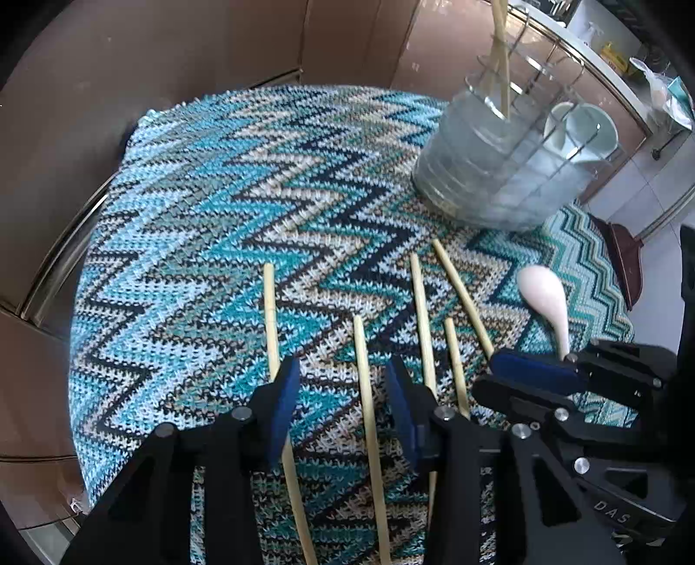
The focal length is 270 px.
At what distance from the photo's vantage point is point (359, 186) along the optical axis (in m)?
0.183

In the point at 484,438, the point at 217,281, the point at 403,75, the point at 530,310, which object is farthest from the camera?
the point at 403,75

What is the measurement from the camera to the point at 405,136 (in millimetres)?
222

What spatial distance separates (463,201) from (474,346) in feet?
0.325

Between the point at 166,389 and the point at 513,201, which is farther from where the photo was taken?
the point at 513,201

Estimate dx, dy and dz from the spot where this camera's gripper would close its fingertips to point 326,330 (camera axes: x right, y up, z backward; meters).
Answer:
(-0.009, 0.015, -0.009)

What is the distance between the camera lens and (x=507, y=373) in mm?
126

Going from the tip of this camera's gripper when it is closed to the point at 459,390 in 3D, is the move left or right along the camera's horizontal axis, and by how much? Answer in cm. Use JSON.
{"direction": "right", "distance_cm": 6.6}

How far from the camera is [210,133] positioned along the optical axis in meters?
0.186

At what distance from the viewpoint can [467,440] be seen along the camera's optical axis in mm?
63

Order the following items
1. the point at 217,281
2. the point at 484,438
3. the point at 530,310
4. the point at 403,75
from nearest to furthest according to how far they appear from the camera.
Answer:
the point at 484,438 < the point at 217,281 < the point at 530,310 < the point at 403,75

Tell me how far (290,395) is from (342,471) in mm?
54

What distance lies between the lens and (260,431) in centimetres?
7.1

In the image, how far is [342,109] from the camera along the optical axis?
22.2 centimetres

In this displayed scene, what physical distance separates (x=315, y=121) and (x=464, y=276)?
0.186 meters

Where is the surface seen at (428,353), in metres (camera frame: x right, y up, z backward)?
(0.047, -0.033, -0.140)

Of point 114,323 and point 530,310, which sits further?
point 530,310

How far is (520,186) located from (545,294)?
8.6 centimetres

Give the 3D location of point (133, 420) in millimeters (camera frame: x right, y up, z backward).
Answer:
(-115, -70, -99)

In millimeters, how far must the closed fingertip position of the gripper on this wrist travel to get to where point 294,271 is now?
58

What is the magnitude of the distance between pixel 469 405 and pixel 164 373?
0.568 feet

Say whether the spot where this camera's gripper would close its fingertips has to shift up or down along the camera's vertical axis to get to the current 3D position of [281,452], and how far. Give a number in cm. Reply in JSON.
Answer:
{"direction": "down", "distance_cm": 1.8}

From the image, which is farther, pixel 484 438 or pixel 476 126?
pixel 476 126

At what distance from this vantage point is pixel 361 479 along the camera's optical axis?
112 millimetres

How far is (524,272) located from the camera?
17.8 cm

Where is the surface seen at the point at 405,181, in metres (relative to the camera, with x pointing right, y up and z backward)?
(0.050, 0.089, -0.196)

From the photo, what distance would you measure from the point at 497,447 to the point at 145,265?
198mm
